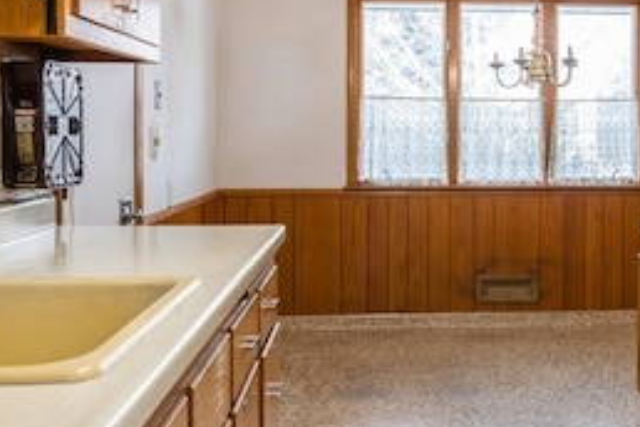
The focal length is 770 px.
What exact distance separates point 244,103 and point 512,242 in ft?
6.27

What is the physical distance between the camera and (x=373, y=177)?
4.98 meters

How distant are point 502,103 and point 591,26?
803 mm

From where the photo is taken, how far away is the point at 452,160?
4.89 meters

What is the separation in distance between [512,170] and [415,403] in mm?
1892

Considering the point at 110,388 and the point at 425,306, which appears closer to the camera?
the point at 110,388

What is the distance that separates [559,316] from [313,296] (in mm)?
1564

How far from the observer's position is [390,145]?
4.95 meters

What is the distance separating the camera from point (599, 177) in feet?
15.9

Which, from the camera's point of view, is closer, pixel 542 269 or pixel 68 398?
pixel 68 398

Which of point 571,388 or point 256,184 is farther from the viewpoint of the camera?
point 256,184

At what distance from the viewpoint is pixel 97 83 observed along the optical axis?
281 centimetres

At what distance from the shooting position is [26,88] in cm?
209

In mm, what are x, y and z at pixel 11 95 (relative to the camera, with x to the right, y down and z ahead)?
(-763, -307, 2091)

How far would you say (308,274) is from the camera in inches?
196

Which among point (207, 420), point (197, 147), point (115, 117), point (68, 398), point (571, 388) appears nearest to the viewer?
point (68, 398)

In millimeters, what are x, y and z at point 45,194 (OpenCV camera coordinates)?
(-738, -62, 2300)

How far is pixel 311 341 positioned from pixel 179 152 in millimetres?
1428

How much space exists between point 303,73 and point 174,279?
3575 mm

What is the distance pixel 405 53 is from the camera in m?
4.89

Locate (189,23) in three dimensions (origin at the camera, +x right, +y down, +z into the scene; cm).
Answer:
(-66, -99, 410)

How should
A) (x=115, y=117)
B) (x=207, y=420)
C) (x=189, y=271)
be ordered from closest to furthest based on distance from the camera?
(x=207, y=420) → (x=189, y=271) → (x=115, y=117)

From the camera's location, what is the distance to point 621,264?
4.79m
